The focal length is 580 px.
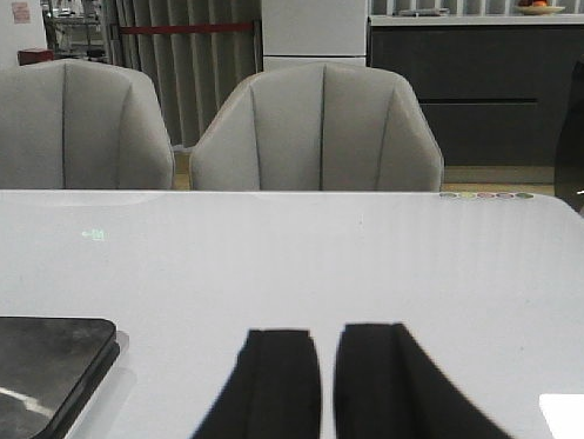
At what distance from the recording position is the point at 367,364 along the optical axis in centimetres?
11.3

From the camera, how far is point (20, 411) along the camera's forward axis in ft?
1.21

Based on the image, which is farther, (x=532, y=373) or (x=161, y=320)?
(x=161, y=320)

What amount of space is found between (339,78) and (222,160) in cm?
28.9

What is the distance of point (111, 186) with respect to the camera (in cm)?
117.9

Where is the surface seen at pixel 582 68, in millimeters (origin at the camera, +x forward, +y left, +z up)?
(2006, -1021, 529)

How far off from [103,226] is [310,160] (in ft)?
1.66

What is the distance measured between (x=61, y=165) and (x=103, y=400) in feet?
2.91

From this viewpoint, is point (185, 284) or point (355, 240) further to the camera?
point (355, 240)

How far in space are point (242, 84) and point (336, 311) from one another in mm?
743

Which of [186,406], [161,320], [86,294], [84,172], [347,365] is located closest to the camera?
[347,365]

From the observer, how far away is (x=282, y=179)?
1169 millimetres

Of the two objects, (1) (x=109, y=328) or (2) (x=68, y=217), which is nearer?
(1) (x=109, y=328)

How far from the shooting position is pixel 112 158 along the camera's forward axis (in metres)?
1.17

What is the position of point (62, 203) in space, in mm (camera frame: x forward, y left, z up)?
(878, 340, 25)

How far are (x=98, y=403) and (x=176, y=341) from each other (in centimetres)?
9.2

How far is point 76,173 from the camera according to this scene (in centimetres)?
120.8

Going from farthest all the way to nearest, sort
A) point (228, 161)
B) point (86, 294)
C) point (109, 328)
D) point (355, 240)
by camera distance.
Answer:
point (228, 161) > point (355, 240) > point (86, 294) > point (109, 328)

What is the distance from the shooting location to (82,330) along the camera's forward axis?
0.46 m

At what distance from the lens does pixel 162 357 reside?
485 mm

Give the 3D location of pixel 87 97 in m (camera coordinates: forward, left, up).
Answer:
(1.190, 0.413, 0.248)

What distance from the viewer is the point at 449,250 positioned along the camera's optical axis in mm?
677

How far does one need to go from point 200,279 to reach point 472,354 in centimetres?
29.1
